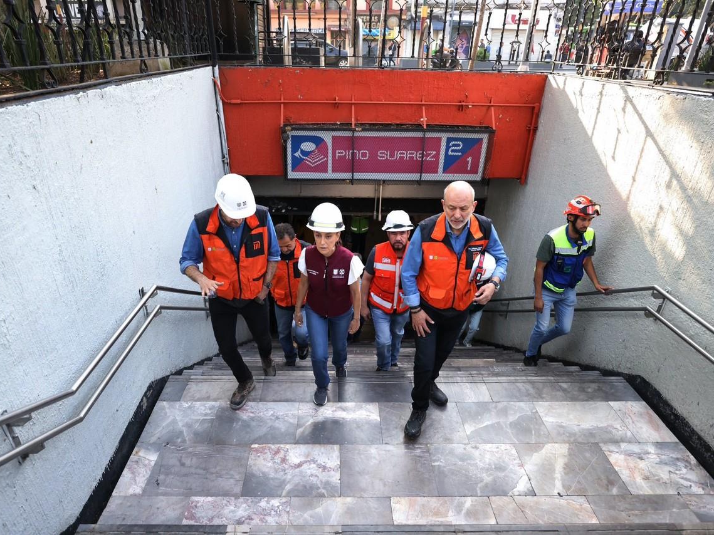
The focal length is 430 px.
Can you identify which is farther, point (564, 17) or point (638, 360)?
point (564, 17)

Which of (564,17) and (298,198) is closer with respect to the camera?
(564,17)

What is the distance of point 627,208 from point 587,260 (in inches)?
22.9

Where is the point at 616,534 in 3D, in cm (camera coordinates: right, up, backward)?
(143, -148, -243)

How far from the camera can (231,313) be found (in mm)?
3221

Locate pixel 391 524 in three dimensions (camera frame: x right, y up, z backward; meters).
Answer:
(0.20, -1.50, -2.52)

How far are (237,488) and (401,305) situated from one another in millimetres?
1912

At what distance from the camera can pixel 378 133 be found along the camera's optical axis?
19.4 feet

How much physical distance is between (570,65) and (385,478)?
536cm

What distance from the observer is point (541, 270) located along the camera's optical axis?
4212 mm

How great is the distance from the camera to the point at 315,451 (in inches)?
118

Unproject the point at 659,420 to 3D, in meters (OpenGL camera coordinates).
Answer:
(2.34, -1.18, -3.42)

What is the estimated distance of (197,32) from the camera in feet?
17.3

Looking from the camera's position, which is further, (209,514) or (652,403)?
(652,403)

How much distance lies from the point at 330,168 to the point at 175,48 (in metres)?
2.40

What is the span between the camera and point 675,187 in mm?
3459

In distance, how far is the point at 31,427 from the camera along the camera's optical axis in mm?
2051

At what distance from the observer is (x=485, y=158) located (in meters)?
6.20

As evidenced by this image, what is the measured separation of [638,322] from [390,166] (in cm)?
363

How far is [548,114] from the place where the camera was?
585 cm

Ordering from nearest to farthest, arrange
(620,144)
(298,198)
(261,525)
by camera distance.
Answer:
(261,525) → (620,144) → (298,198)

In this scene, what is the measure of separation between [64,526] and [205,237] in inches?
72.0

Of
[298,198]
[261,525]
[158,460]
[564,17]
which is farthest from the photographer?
[298,198]
